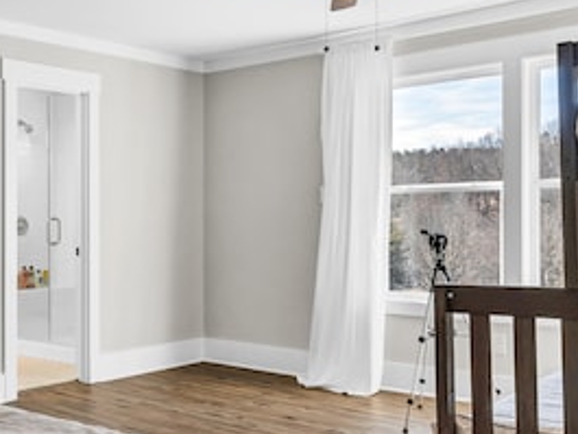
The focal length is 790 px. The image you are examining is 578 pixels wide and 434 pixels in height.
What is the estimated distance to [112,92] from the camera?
5556 mm

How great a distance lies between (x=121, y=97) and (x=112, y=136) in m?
0.30

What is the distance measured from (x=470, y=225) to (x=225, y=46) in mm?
2130

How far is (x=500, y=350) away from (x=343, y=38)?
7.46 ft

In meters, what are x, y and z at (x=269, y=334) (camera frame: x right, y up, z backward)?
(-0.16, -0.89, -5.98)

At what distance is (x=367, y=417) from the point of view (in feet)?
15.3

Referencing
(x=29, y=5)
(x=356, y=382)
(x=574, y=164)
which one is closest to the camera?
(x=574, y=164)

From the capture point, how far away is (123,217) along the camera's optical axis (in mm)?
5665

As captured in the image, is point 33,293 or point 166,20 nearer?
point 166,20

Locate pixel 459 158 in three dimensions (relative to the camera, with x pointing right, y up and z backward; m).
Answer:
(1.06, 0.38, -5.31)

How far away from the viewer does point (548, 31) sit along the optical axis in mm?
4856

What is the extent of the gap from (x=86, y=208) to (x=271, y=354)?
5.83 feet

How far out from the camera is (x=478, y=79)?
5241 millimetres

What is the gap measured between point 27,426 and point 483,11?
4094mm

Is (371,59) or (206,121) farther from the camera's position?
(206,121)

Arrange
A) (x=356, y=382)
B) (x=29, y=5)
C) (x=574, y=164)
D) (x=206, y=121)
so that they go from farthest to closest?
(x=206, y=121)
(x=356, y=382)
(x=29, y=5)
(x=574, y=164)

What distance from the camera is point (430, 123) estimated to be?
5.44 meters

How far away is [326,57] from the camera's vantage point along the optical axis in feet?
18.3

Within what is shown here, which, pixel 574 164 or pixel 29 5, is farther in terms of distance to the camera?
pixel 29 5

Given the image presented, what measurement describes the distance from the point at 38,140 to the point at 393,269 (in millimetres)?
3424

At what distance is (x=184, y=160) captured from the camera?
6.20m

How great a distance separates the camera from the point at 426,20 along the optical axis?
5248 millimetres

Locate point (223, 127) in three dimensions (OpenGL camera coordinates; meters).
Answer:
(-0.53, 0.71, -6.24)
